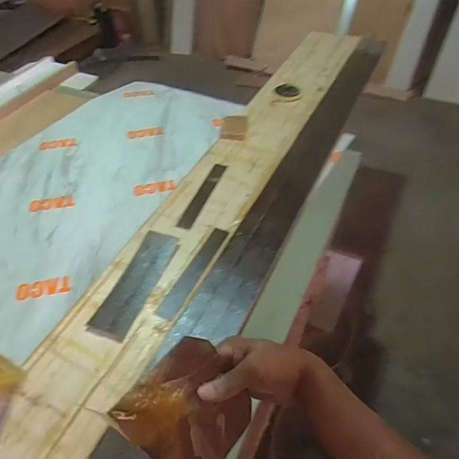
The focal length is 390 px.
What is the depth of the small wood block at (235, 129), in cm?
117.6
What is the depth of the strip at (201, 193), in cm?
97.9
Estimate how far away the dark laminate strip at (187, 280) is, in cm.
80.8
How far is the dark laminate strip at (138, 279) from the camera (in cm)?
79.9
